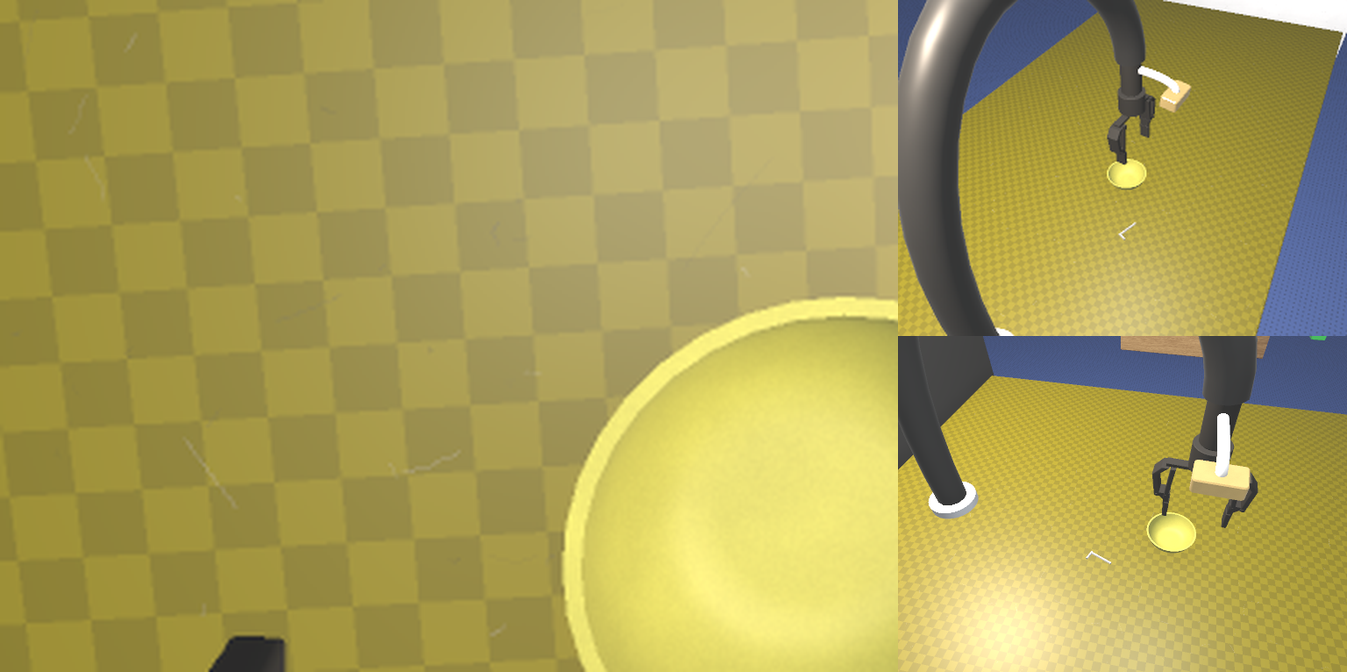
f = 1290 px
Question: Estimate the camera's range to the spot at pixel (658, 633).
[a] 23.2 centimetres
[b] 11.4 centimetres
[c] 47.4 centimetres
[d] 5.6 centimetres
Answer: a

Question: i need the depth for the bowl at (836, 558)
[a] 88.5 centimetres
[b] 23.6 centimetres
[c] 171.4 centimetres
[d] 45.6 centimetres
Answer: b

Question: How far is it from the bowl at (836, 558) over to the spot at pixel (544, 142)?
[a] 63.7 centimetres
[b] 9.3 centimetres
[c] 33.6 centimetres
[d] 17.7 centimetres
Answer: b

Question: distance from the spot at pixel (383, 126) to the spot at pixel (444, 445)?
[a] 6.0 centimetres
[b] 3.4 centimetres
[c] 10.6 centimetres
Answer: a

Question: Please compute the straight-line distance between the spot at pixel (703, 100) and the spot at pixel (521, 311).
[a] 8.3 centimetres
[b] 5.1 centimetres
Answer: b

